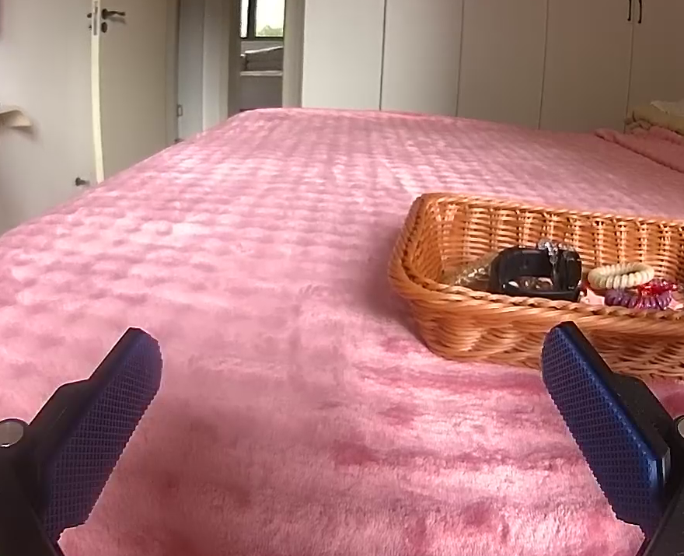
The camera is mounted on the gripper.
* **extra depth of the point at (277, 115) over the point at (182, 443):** 105.4 centimetres
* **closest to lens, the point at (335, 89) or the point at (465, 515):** the point at (465, 515)
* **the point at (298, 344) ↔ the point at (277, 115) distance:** 109.6 centimetres
